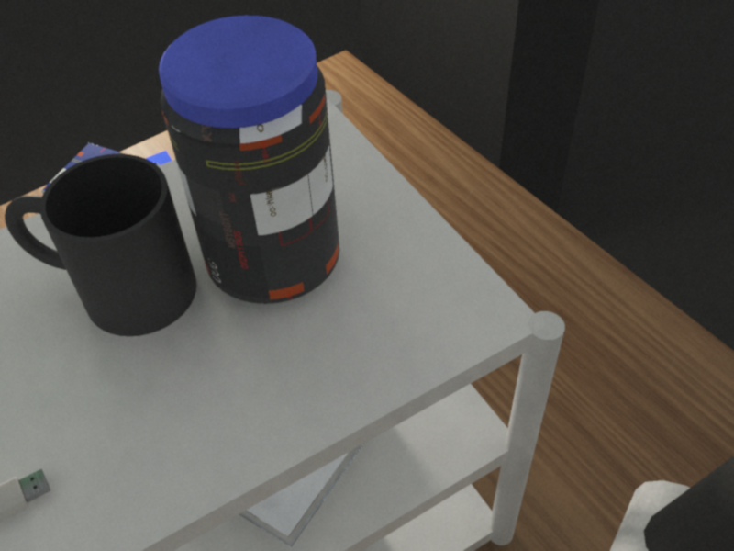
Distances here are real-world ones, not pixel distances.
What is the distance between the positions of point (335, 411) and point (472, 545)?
0.300 meters

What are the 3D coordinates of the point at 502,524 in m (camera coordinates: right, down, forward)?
(0.109, 0.202, 0.656)

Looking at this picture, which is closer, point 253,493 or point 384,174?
point 253,493

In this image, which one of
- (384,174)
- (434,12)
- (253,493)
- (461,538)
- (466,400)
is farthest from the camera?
(434,12)

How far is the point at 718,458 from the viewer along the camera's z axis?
0.731 m

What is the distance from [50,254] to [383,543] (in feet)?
1.192

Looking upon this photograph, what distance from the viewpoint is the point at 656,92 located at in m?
2.427

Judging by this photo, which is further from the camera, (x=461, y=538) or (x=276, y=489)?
(x=461, y=538)

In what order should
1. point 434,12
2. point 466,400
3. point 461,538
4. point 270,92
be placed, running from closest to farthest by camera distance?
point 270,92, point 466,400, point 461,538, point 434,12

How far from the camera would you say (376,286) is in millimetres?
493

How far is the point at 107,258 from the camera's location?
42.3cm

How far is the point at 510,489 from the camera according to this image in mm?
608

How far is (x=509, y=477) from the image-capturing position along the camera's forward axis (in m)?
0.595

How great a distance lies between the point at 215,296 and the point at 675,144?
2.055 metres

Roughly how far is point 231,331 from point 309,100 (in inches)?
5.88

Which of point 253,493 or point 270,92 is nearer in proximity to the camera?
point 270,92

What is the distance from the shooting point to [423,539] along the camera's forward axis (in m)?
0.674

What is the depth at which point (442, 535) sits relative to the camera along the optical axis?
0.676 m

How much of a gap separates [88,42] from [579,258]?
228.3 centimetres

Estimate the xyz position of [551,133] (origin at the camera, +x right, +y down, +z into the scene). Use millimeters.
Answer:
(408, -313, 1788)

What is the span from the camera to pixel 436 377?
44.9 cm

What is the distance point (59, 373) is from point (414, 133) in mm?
670

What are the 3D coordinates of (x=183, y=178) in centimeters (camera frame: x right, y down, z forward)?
(-9.7, -5.1, 43.0)
